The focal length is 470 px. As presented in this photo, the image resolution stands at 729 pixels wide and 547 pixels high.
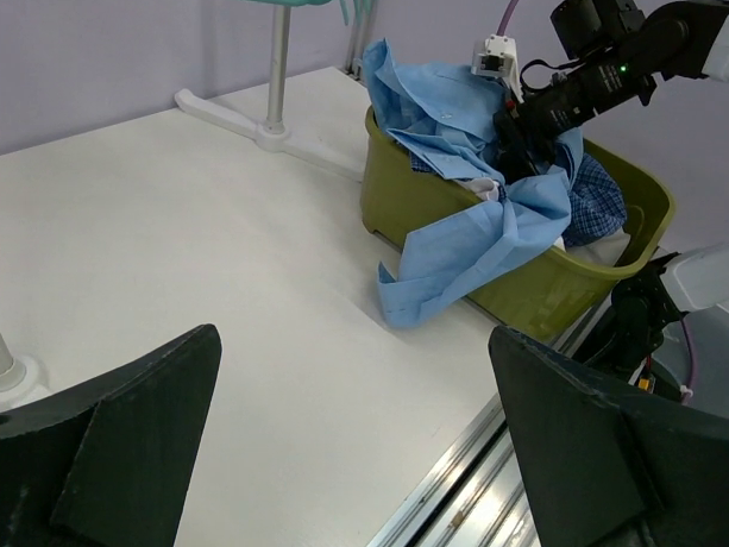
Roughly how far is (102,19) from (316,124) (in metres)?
0.358

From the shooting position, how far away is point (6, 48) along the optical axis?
0.581m

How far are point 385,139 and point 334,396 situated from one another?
306 mm

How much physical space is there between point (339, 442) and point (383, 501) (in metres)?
0.069

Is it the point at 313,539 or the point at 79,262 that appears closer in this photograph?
the point at 313,539

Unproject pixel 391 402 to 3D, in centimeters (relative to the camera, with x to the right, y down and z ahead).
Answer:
(3.0, 14.2, 50.9)

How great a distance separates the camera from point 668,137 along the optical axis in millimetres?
727

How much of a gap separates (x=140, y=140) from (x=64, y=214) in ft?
0.620

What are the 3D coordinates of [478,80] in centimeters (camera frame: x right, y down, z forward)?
(13.3, -22.5, 53.8)

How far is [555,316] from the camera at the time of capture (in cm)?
55.8

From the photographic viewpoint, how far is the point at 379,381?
0.525m

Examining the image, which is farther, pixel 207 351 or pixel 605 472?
pixel 207 351

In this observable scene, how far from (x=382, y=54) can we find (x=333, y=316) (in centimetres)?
32.5

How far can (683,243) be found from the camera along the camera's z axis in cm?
78.5

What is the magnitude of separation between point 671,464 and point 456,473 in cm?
44.7

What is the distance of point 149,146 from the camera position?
0.718 metres

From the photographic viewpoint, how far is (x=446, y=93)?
54.0 cm

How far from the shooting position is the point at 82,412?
77mm

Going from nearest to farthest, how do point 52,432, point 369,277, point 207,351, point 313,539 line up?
point 52,432, point 207,351, point 313,539, point 369,277

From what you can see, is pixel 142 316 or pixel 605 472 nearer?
pixel 605 472

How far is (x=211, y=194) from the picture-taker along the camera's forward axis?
674 mm

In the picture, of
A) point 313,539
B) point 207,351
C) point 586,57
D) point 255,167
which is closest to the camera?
point 207,351

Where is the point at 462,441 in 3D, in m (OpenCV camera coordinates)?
(0.105, 0.181, 0.495)
